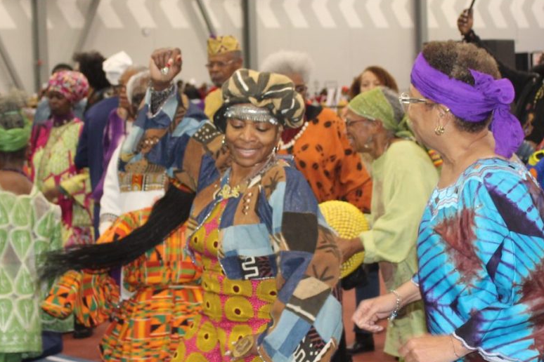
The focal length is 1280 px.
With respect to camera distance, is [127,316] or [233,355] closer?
[233,355]

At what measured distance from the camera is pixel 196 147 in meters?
4.90

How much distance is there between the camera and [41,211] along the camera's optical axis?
548 centimetres

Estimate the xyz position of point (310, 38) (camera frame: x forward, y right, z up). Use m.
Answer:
(25.04, 0.75, 2.80)

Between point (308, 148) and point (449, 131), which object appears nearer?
point (449, 131)

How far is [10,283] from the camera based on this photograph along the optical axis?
535 cm

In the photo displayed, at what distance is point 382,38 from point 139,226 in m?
21.7

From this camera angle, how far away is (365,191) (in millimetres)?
7324

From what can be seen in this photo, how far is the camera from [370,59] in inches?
1022

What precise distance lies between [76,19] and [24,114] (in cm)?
1687

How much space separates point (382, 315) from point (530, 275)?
0.48m

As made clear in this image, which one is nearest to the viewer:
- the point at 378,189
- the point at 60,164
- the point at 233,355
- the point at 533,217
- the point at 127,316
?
the point at 533,217

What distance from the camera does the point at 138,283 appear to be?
189 inches

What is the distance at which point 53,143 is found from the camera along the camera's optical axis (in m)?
9.27

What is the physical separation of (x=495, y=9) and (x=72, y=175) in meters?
19.7

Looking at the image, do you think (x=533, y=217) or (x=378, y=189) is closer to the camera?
(x=533, y=217)

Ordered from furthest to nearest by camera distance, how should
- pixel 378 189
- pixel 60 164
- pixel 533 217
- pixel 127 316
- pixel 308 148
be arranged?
1. pixel 60 164
2. pixel 308 148
3. pixel 378 189
4. pixel 127 316
5. pixel 533 217

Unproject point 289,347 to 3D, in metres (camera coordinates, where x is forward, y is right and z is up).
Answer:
(3.88, 0.05, -0.51)

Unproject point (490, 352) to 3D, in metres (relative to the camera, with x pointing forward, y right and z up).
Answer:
(3.25, 0.56, -0.44)

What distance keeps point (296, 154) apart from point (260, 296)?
3197 mm

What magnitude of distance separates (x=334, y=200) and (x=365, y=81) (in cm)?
266

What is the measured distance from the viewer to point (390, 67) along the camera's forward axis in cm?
2634

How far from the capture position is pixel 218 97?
22.7ft
